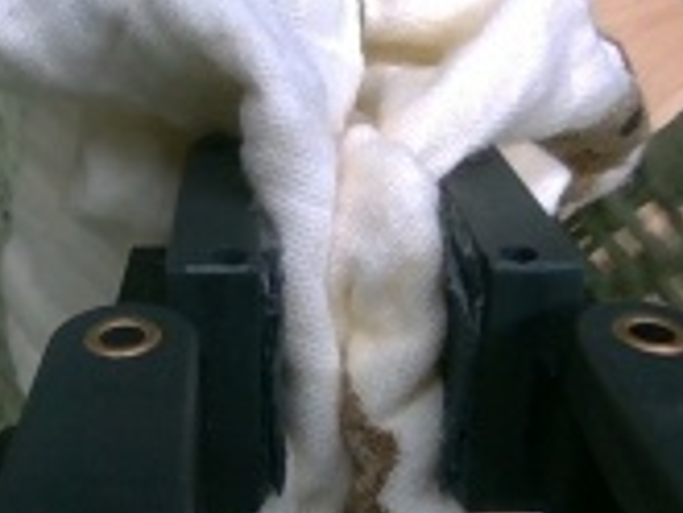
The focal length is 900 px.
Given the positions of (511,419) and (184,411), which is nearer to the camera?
(184,411)

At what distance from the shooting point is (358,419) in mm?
90

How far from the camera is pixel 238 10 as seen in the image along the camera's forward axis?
88 millimetres

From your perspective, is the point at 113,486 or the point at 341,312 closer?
the point at 113,486

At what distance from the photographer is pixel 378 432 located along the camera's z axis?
0.09m

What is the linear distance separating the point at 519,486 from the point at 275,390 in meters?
0.03

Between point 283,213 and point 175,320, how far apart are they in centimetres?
1.8

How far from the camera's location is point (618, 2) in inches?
11.24

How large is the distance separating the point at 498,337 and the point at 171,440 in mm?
33

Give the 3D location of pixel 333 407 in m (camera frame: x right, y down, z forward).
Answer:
(-0.001, 0.015, 0.090)

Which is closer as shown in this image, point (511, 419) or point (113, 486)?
point (113, 486)

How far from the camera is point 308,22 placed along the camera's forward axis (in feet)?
0.31

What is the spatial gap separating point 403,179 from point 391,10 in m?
0.02

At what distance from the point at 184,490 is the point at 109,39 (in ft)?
0.17

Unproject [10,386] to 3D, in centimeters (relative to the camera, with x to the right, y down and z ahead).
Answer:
(-7.3, 2.8, 19.3)

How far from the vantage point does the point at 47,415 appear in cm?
6.5

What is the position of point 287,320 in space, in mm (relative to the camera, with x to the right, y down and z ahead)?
(-5, 6, 88)

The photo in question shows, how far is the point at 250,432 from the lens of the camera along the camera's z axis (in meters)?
0.08

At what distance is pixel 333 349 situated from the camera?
0.293ft

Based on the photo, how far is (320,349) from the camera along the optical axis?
0.290ft
